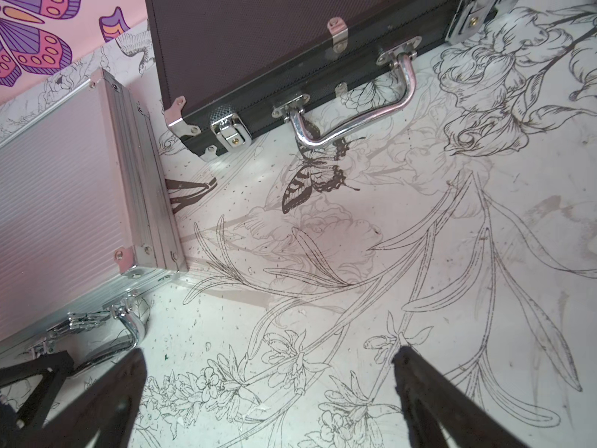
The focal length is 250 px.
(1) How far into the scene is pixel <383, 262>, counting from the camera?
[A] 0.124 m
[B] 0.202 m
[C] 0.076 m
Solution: B
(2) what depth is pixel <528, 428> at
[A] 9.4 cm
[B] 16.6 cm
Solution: B
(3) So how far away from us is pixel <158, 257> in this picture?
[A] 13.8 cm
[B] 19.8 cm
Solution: B
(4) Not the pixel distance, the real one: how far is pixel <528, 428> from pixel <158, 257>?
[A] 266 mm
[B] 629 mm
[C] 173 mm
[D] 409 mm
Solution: A
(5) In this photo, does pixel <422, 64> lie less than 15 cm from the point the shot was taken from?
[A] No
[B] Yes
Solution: A
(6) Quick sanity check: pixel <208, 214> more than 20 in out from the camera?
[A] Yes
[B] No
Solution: B
